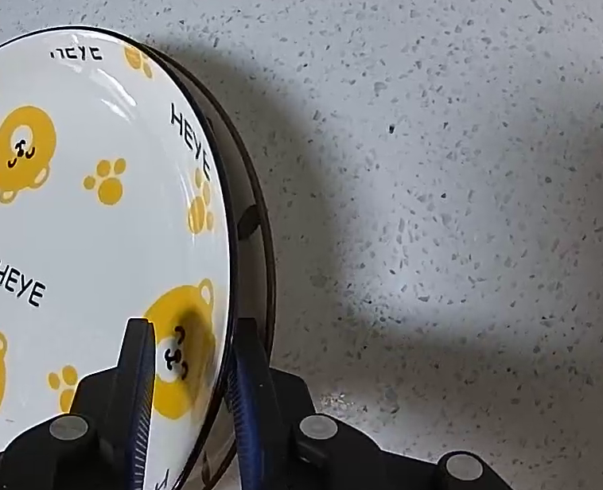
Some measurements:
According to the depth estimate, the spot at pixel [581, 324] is 134 millimetres from the camera.
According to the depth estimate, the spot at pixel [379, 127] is 161 millimetres from the camera.
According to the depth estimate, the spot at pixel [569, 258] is 137 millimetres from the camera.
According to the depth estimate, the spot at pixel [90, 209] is 169 millimetres from the camera.
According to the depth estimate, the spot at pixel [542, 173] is 141 millimetres from the camera.
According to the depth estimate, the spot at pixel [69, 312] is 165 millimetres from the camera.
